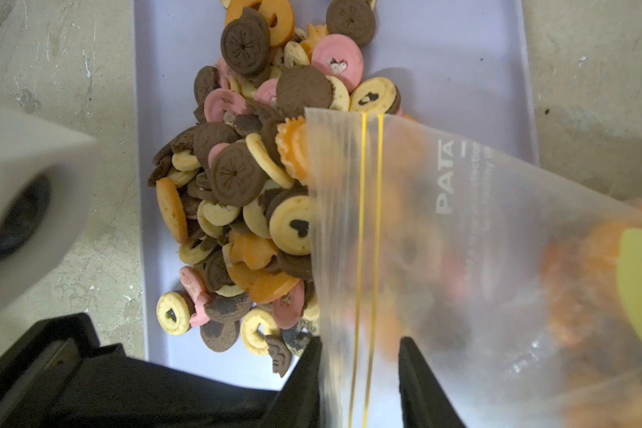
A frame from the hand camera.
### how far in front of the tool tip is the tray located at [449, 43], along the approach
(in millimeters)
120

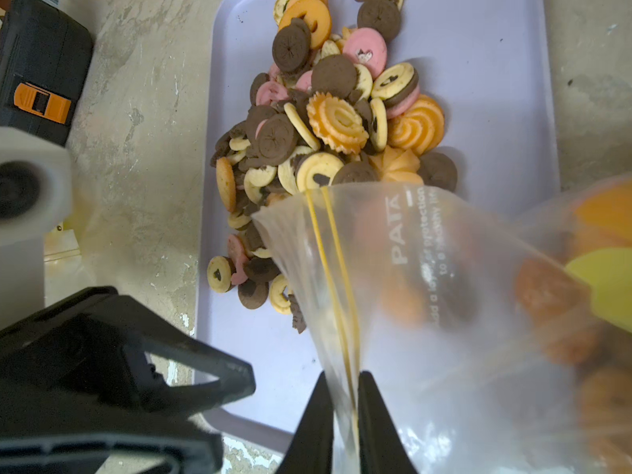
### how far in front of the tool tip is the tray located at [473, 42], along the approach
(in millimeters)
142

